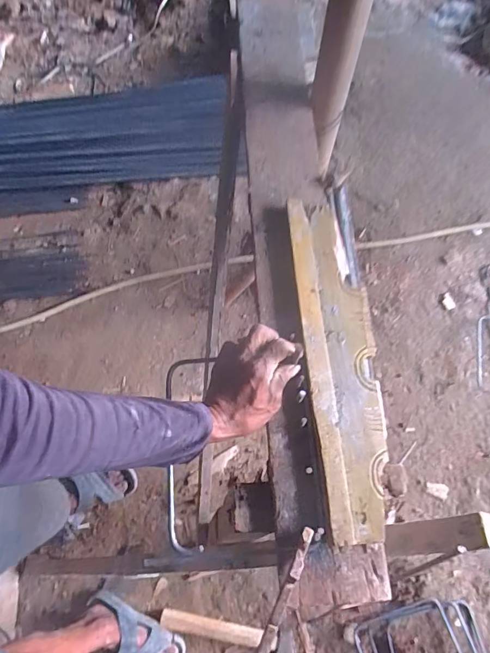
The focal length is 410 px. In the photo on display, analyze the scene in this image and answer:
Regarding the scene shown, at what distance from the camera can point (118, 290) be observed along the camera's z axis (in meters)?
1.529

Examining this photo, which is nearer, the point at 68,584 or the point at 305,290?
the point at 305,290

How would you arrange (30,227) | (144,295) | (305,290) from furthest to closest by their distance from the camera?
(30,227) > (144,295) > (305,290)

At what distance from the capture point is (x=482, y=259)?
1393mm

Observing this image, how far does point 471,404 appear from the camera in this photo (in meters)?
1.224

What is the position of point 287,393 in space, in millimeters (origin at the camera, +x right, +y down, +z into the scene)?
(51, 81, 492)

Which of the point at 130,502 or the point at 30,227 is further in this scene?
the point at 30,227

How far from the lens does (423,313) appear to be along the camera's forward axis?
53.33 inches

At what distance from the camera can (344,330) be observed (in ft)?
1.721

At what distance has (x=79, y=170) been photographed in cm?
195.6

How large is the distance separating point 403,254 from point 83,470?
4.390 feet

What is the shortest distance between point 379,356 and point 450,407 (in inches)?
9.99

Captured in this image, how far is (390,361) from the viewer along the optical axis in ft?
4.355

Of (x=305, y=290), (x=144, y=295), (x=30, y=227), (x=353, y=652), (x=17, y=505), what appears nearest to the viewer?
(x=305, y=290)

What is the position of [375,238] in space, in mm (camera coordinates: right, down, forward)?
(476, -323, 1479)

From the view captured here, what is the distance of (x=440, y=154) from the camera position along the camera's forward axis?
62.38 inches

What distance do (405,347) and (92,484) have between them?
1063 millimetres

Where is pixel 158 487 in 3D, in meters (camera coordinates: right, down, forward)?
(-0.264, 0.488, 1.231)

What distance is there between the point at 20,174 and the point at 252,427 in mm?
2186

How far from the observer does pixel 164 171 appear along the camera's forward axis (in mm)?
1912

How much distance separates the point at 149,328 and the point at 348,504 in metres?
1.137

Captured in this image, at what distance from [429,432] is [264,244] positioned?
3.054ft
